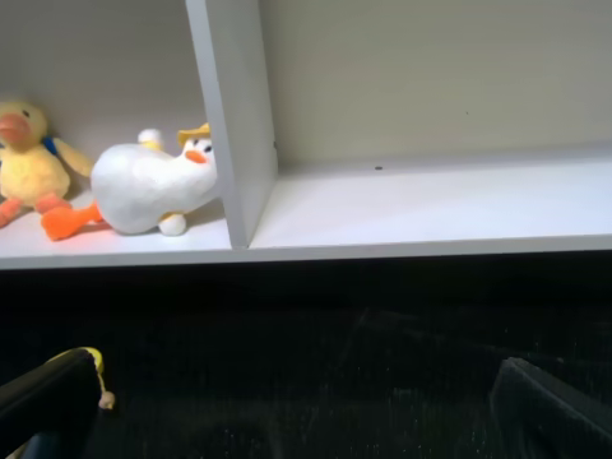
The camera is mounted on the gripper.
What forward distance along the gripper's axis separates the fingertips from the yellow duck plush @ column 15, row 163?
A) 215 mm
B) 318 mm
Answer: B
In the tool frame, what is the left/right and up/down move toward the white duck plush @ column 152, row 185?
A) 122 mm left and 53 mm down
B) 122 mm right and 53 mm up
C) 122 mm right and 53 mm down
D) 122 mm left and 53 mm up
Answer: A
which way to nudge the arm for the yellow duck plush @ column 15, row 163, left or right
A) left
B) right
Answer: A
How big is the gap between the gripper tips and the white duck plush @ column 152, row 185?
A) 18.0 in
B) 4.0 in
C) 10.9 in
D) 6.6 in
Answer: C
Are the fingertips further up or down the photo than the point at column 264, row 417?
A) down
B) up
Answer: B
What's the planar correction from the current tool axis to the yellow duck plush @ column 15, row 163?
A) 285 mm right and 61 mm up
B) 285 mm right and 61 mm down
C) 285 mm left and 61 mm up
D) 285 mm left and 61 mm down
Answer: D
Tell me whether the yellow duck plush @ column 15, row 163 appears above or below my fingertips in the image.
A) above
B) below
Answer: A
